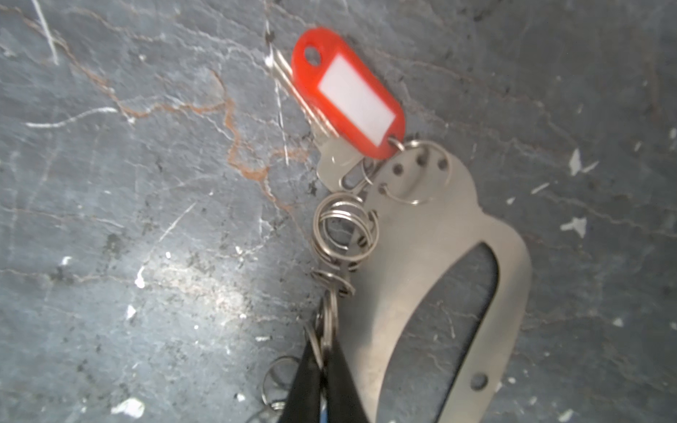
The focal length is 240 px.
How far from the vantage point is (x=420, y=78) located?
0.315 feet

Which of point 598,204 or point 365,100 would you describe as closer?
point 365,100

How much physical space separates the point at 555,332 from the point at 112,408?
0.624 feet

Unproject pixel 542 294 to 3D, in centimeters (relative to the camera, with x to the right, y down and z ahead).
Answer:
(8.7, 3.3, 11.0)

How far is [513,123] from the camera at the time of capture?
0.102 meters

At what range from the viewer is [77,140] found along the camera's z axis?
8.5 cm

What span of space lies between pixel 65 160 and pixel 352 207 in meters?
0.109

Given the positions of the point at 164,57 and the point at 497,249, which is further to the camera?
the point at 497,249

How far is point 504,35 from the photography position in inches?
3.85

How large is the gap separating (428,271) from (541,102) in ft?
0.253

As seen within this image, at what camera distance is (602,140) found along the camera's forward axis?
4.17 inches

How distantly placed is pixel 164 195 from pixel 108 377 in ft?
0.245

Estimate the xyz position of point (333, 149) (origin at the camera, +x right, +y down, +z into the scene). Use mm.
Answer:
(-2, -22, 95)

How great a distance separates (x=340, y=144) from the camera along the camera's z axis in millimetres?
95

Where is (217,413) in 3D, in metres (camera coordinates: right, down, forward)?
(-0.051, 0.080, 0.100)

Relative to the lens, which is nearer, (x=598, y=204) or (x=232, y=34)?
(x=232, y=34)

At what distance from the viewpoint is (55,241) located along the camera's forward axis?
3.42 inches

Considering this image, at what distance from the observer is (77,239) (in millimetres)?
88

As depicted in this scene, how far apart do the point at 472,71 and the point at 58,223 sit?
16.8 centimetres

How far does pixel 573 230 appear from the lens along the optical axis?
109 millimetres

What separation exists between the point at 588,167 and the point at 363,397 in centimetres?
12.9
